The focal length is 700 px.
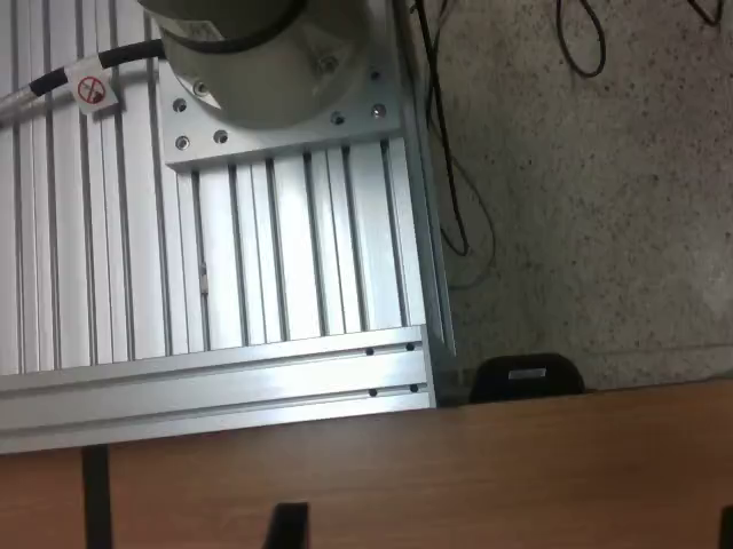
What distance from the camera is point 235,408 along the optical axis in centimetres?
52.0

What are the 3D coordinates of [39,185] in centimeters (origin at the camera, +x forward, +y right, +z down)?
(57.4, -26.4, -7.4)

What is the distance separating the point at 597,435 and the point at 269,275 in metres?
0.273

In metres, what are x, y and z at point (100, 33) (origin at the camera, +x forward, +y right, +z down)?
(0.581, -0.218, -0.200)

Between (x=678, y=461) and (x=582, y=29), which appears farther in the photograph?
(x=582, y=29)

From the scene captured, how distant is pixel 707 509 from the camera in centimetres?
50.5

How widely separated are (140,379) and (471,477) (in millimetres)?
262

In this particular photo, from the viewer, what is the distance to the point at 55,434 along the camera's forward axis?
53.8cm

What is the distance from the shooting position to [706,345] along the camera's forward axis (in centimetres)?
117.9

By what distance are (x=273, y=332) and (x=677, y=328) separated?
89.4cm

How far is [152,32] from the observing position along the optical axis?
0.575 meters

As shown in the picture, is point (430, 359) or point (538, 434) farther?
point (538, 434)

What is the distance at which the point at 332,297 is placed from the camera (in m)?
0.524

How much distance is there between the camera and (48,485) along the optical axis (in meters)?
0.587

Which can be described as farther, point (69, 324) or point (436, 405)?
point (69, 324)

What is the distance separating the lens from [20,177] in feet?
1.901

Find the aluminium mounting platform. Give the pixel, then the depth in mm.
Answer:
(230,285), 534 mm

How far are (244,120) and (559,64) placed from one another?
939mm
